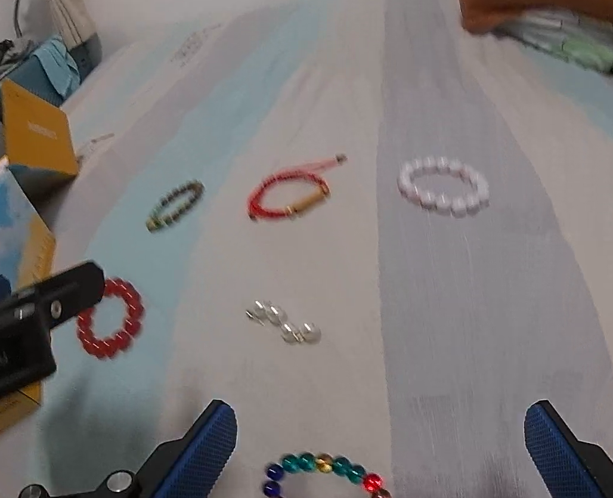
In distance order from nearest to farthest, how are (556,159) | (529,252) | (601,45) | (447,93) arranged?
1. (529,252)
2. (556,159)
3. (447,93)
4. (601,45)

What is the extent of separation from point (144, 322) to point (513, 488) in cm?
27.4

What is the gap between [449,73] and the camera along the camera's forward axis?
0.501m

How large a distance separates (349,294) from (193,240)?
0.151 metres

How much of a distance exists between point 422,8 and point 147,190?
2.716 ft

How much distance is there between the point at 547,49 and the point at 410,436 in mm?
811

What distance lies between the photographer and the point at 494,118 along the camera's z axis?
1.232 ft

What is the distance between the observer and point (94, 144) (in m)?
0.608

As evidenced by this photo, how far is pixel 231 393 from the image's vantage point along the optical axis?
0.209 m

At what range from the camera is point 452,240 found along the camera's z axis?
0.252 metres

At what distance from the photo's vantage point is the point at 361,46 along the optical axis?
64.2 centimetres

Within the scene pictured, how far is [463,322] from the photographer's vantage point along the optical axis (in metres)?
0.206

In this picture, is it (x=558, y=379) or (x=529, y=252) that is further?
(x=529, y=252)

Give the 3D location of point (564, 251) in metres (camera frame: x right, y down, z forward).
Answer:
(0.189, -0.004, 0.223)

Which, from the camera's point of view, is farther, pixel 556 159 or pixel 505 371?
pixel 556 159

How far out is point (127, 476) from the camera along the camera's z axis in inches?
2.64

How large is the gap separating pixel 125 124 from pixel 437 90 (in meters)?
0.550

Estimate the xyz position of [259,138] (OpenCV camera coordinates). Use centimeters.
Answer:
(-5.9, -13.1, 42.1)

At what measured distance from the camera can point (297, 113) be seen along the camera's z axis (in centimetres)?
45.3

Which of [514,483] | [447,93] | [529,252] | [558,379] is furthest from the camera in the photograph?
[447,93]

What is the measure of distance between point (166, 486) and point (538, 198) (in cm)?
31.8

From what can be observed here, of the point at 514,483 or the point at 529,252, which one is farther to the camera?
the point at 529,252

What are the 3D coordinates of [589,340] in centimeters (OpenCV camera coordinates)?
(17.5, 5.3, 17.4)
